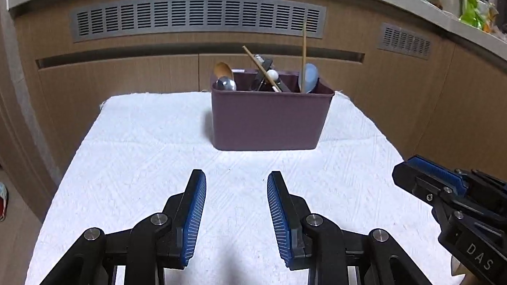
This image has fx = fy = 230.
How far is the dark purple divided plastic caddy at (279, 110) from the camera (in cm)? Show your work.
Actual size ≈ 17.9 cm
Opposite edges: (212, 109), (328, 111)
Size in the image = √((328 − 212)² + (111 − 109)²) = 116 px
Depth = focal length × actual size / size in the image = 230 × 17.9 / 116 = 35.5 cm
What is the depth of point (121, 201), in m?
0.256
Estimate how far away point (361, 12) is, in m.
0.474
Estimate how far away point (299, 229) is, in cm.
7.5
